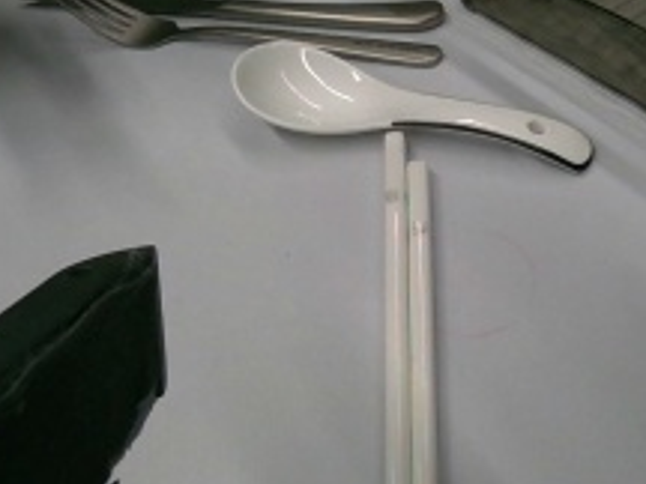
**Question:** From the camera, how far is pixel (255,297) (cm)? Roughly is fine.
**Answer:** 21 cm

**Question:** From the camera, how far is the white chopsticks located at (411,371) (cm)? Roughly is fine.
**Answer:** 18 cm

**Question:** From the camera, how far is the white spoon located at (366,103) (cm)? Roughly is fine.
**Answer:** 25 cm

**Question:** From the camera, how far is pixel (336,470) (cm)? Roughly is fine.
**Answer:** 17 cm

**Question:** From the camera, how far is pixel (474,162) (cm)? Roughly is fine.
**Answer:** 22 cm

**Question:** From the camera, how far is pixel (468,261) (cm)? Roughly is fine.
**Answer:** 20 cm

